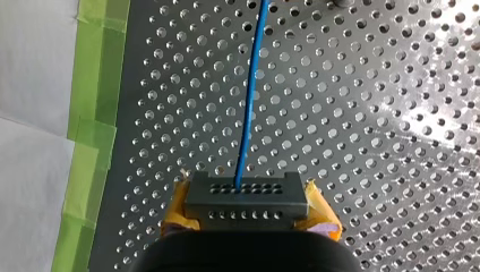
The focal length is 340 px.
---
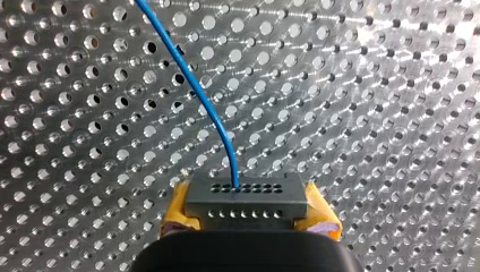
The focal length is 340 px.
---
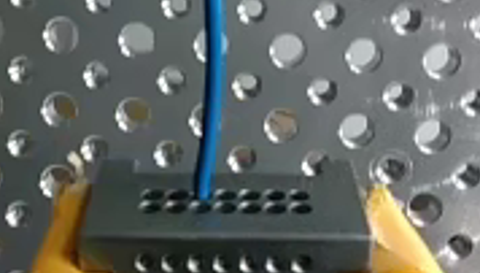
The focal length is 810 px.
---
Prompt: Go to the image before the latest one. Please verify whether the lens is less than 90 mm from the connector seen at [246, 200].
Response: no

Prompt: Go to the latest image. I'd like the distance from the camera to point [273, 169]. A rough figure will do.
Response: 221 mm

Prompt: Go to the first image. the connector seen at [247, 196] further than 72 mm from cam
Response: yes

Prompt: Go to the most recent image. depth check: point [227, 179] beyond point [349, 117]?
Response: no

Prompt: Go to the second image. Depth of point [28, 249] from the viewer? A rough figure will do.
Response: 283 mm

